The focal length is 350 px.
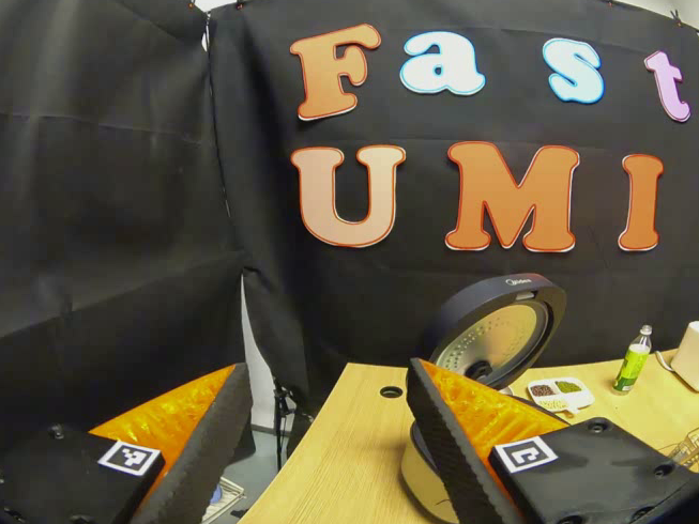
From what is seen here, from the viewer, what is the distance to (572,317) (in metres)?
0.788

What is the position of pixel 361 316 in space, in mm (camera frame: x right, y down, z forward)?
(35, 179, 980)

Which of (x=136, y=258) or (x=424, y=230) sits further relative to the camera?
(x=424, y=230)

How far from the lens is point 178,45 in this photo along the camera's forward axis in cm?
73.1

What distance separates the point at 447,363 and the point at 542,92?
0.785 m

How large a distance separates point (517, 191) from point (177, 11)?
1.184m

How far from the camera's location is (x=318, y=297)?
1.040m

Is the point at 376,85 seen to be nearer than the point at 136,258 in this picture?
No

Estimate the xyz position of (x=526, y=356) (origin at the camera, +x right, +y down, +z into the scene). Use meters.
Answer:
(0.256, 0.163, 0.436)

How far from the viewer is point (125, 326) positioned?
23.19 inches

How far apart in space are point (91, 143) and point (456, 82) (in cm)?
88.3

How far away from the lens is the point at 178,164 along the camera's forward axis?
78.2 cm

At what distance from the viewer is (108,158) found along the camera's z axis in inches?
21.86

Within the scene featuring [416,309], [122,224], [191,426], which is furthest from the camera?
[416,309]

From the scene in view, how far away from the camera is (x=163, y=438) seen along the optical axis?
0.084 meters

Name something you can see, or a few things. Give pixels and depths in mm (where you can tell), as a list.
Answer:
- rice cooker (492,335): 411 mm
- table (344,496)

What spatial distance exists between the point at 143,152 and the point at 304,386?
3.355ft

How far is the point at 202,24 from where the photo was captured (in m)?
0.837
